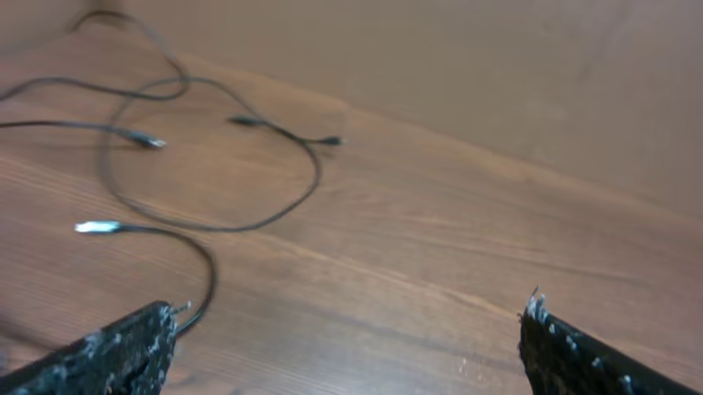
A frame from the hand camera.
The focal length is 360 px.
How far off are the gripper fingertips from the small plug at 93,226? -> ~36.9 centimetres.
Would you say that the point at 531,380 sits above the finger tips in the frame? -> No.
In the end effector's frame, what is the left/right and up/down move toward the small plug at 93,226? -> Left: 26.1 centimetres and down: 11.0 centimetres.
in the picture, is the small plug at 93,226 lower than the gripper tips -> No.
